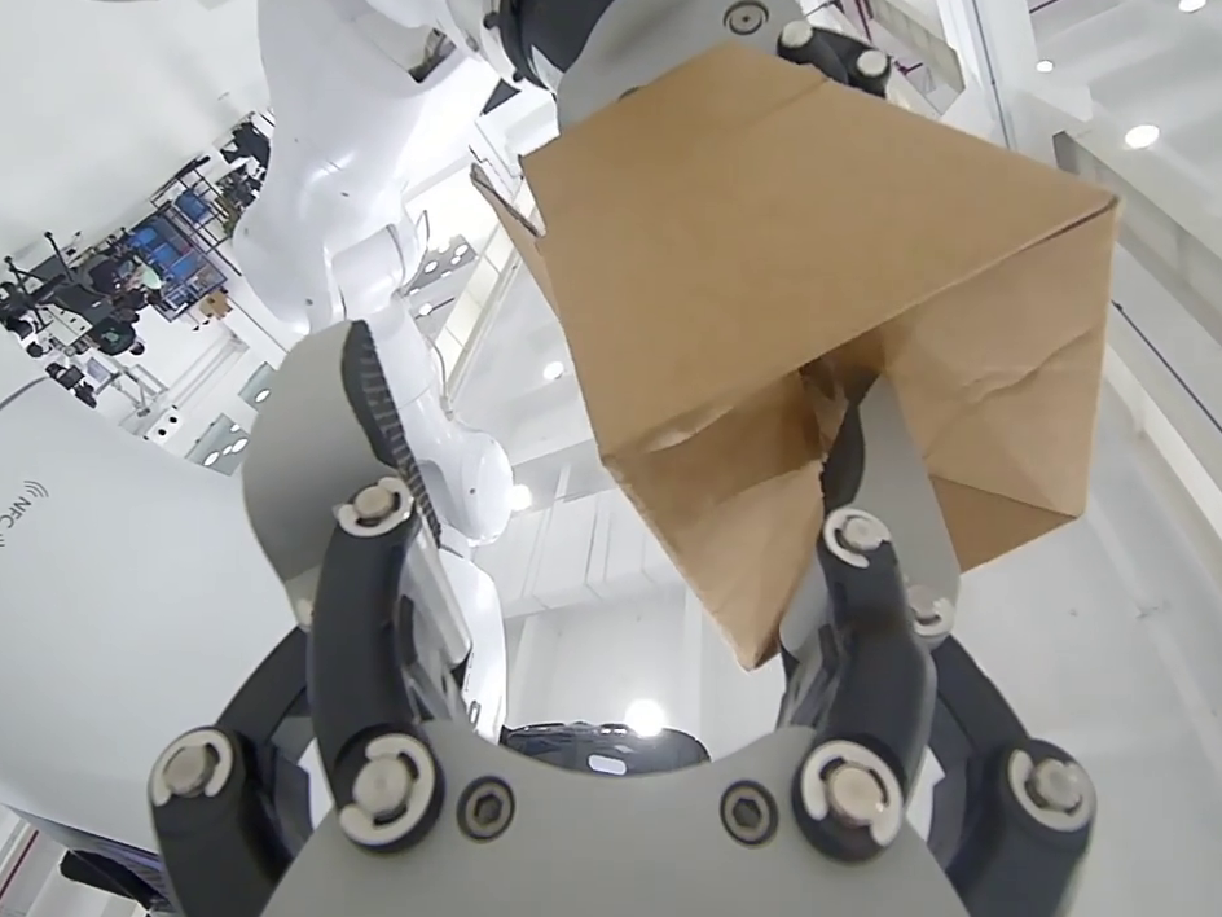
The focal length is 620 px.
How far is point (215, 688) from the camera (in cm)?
35.2
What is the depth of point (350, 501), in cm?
8.8
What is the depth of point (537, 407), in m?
7.567
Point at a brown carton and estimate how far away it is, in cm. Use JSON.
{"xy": [757, 232], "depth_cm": 10.8}
